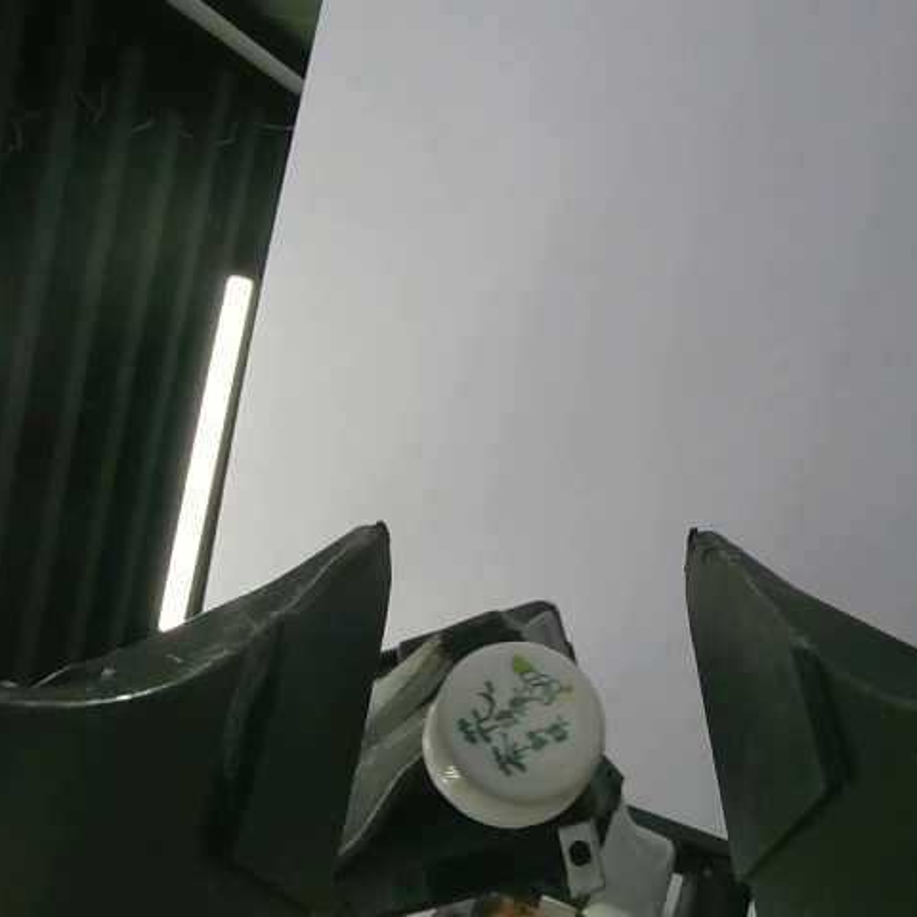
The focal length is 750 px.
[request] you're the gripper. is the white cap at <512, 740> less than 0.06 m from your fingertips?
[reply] yes
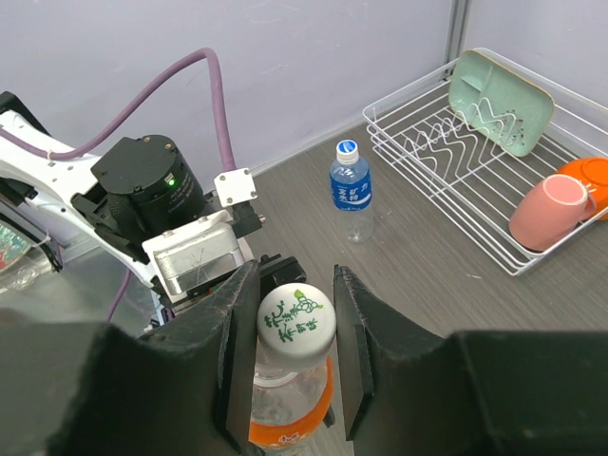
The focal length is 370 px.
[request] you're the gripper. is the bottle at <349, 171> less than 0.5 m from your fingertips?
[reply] yes
